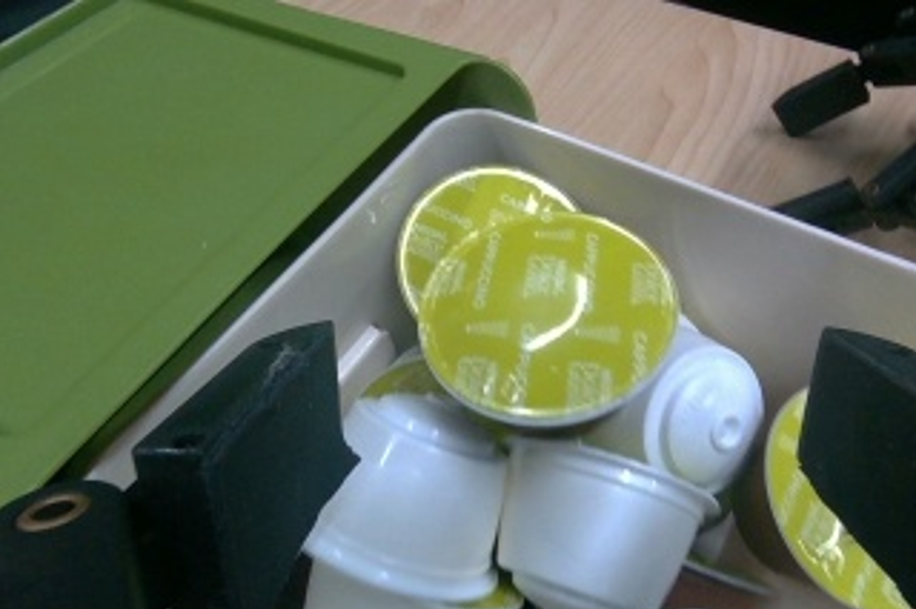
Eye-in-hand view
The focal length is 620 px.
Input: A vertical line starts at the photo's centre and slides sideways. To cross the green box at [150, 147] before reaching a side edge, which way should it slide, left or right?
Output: Left.
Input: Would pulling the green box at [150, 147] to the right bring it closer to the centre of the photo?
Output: Yes.
